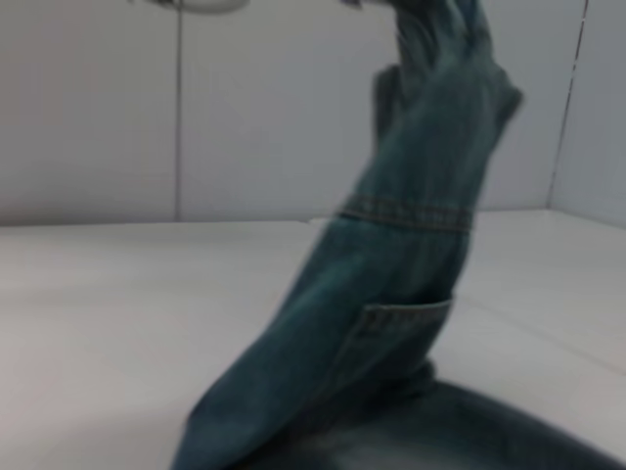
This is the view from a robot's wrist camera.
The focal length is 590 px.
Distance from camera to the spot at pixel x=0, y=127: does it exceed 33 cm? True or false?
True
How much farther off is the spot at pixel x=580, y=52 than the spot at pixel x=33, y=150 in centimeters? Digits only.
34.2
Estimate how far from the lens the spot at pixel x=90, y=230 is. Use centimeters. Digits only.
72.2
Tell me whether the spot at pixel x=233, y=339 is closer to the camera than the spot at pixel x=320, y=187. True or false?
True
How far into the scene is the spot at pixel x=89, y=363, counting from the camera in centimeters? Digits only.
40.5
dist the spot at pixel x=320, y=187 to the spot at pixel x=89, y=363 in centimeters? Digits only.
51.7
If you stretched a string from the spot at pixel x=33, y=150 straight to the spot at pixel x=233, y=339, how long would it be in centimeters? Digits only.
39.4
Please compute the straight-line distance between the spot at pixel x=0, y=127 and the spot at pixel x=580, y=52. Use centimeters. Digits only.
90.9
